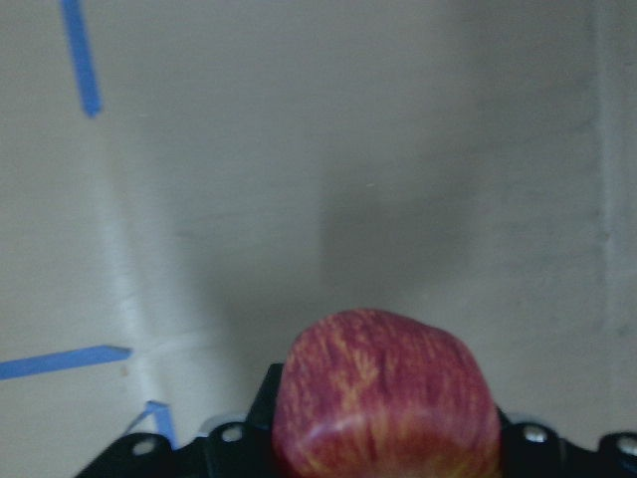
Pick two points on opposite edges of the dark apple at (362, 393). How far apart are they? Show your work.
Real size ≈ 5.1 cm
Edges: (279, 393), (489, 393)
Size in the image = 489 − 279 = 210 px
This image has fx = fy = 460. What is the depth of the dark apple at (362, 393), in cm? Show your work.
Depth = focal length × real size ÷ size in the image = 460 × 5.1 ÷ 210 = 11.2 cm
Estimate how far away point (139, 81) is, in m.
0.197
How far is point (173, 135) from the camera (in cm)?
19.9
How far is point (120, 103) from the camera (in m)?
0.198
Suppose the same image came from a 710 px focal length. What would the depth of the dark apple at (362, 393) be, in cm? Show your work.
Depth = focal length × real size ÷ size in the image = 710 × 5.1 ÷ 210 = 17.2 cm
